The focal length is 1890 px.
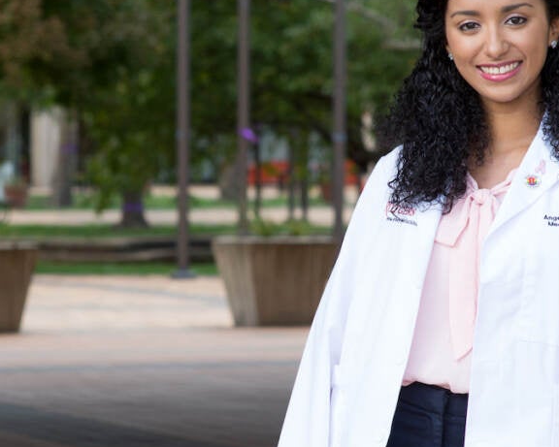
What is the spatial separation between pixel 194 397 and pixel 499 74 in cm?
918

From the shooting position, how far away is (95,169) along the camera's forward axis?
108 ft

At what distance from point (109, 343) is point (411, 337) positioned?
1300cm

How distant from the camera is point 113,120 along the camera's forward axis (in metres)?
30.4

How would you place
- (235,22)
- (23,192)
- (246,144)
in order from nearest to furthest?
(246,144) → (235,22) → (23,192)

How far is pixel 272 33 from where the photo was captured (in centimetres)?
3006

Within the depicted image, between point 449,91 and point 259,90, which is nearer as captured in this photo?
point 449,91

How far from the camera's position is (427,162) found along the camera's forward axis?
302 cm

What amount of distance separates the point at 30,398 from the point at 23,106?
47.6 m

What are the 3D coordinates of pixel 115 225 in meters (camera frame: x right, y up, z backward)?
(-3.36, -0.04, -38.75)

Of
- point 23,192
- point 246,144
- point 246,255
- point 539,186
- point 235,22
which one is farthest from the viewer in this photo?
point 23,192

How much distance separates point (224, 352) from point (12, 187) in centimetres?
3975

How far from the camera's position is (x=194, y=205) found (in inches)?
2178

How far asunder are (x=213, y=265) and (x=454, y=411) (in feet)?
82.7

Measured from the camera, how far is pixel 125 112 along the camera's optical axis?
30.3 m

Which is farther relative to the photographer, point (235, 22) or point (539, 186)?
point (235, 22)

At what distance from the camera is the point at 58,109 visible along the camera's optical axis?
59294 mm

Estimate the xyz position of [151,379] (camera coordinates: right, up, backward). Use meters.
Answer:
(-0.88, -1.08, -13.03)

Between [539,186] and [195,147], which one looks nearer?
[539,186]

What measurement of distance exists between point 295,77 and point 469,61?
88.2 ft

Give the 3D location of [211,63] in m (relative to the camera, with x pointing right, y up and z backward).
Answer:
(-1.09, 2.55, -30.21)

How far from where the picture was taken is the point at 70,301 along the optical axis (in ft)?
68.3

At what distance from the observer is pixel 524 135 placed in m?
3.04
